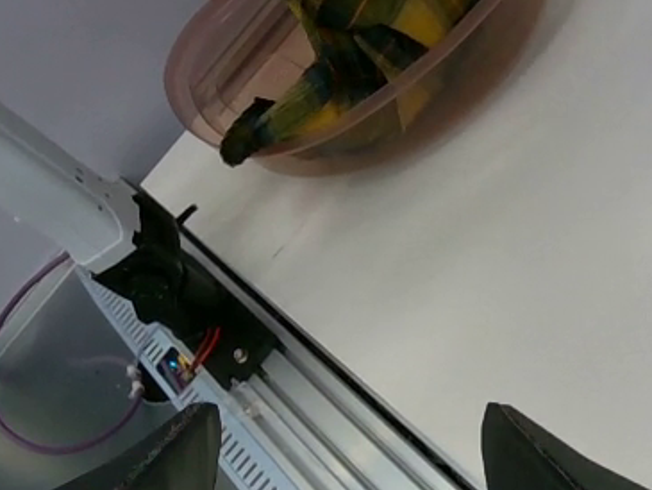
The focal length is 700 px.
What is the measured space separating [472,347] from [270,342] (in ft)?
0.650

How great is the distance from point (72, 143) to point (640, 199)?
0.656 meters

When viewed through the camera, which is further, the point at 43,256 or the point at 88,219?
the point at 43,256

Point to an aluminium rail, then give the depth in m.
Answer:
(367, 455), 0.543 m

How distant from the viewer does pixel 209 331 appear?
692 millimetres

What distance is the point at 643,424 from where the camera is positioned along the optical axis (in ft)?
1.466

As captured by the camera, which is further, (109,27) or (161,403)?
(109,27)

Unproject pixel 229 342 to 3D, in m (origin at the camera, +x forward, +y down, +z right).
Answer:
(0.675, 0.095, -0.093)

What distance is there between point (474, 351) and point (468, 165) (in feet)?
0.609

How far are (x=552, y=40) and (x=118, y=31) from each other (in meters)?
0.489

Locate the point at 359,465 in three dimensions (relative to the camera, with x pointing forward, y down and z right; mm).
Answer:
(541, 175, 27)

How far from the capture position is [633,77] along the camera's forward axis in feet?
1.962

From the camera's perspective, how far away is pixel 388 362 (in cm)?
57.9

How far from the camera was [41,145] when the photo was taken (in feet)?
1.758

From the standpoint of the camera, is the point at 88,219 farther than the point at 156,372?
No

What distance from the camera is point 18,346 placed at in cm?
87.7

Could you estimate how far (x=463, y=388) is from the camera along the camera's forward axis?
53.0cm

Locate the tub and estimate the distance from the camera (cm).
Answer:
(492,43), 65.0 cm

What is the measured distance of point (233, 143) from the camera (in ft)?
2.020
